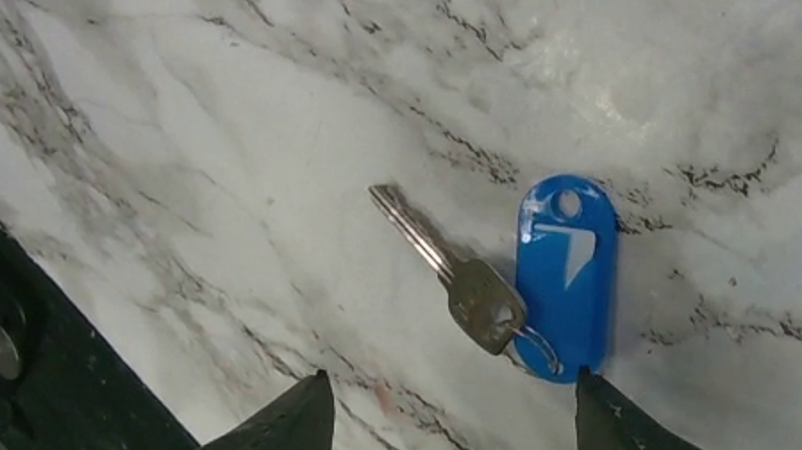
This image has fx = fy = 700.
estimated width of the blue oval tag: 2 cm.
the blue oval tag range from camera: 15 cm.
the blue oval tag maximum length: 5 cm.
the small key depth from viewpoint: 17 cm.
